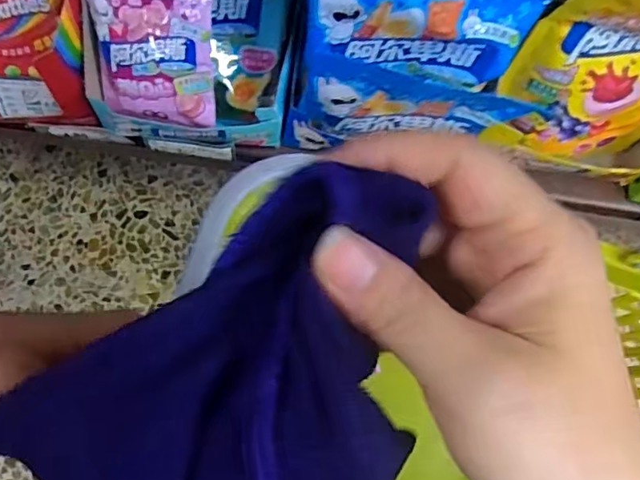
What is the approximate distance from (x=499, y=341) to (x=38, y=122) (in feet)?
1.15

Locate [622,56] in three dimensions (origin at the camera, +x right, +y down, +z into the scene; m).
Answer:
(0.163, -0.097, 0.338)

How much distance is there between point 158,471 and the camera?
12.9cm

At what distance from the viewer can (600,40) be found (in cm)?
33.2

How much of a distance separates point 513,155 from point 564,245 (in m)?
0.27

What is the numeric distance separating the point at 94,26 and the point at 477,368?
311mm

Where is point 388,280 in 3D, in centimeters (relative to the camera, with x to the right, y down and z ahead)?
(1.6, 1.1, 13.4)

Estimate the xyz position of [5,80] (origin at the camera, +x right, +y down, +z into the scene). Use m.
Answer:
(-0.214, -0.107, 0.355)

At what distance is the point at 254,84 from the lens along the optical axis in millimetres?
380

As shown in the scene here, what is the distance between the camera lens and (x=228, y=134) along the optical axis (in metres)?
0.36

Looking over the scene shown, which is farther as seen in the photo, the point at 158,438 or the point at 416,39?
the point at 416,39

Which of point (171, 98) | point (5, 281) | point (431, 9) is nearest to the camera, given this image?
point (431, 9)

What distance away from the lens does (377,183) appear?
12.7 centimetres

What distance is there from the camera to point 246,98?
380mm

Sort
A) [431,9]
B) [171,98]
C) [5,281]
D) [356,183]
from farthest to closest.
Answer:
1. [5,281]
2. [171,98]
3. [431,9]
4. [356,183]

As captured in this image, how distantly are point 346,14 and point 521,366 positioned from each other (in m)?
0.23

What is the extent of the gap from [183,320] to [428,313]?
62 millimetres

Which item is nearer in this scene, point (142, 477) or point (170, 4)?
point (142, 477)

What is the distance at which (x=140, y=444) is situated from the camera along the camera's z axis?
5.12 inches

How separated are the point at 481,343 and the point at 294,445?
1.98 inches

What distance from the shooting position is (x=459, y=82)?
334mm

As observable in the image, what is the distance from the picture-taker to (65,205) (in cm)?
51.6

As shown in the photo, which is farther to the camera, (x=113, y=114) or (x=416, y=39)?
(x=113, y=114)
